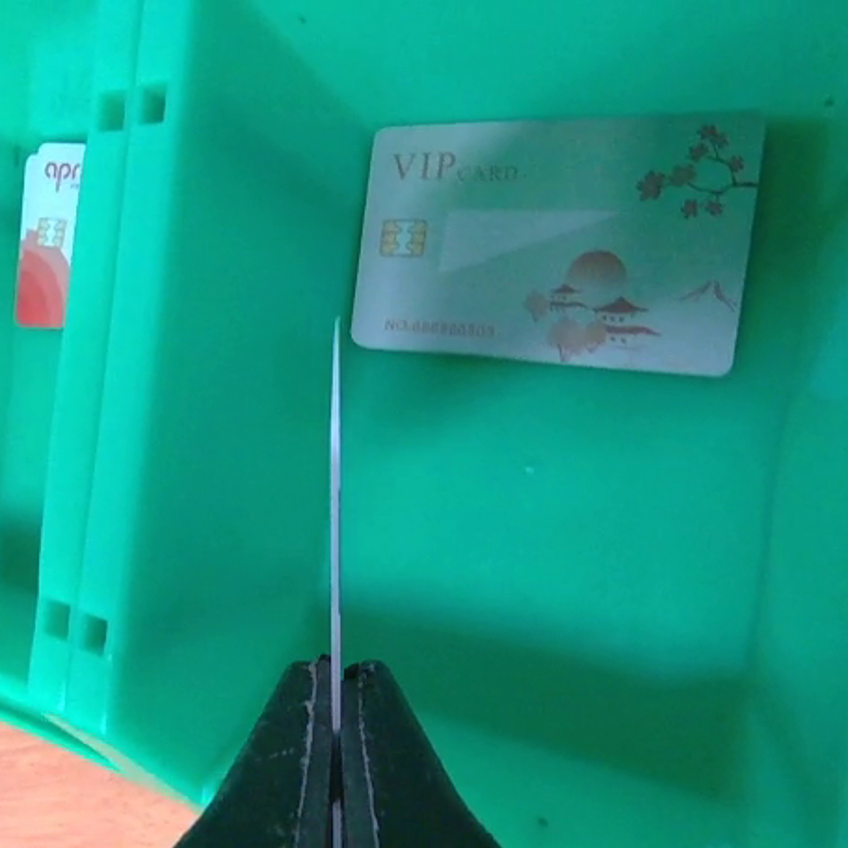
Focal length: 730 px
The card at 579,242 is roughly 5.3 cm across.
The range from the camera to the card at 579,242 is 16.1 cm.
Lengthwise, the card at 579,242 comes in at around 8.5 cm.
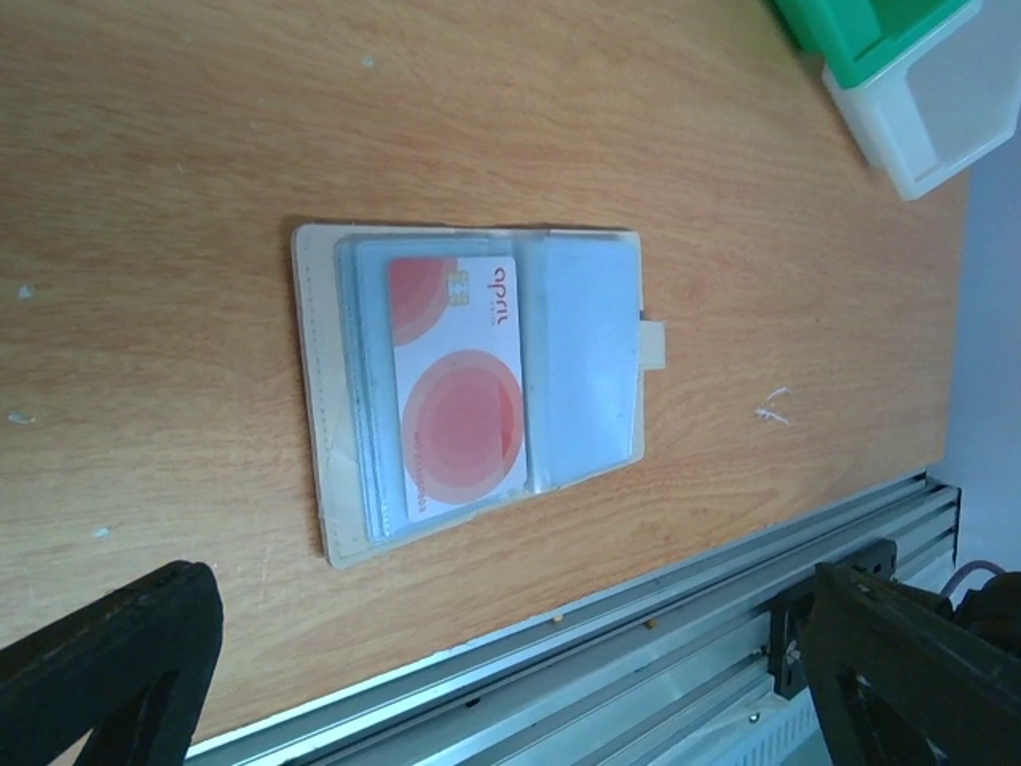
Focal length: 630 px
The range from the camera to the card is 21.0 cm.
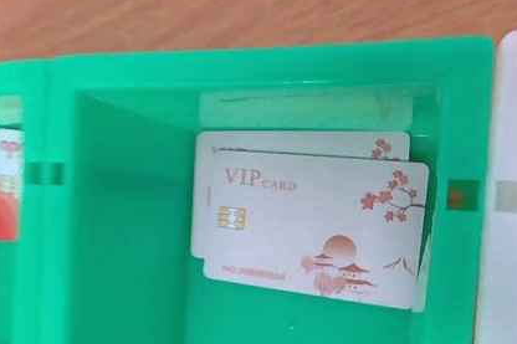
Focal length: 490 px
The range from the camera to the card at 307,225 is 19.3 cm.
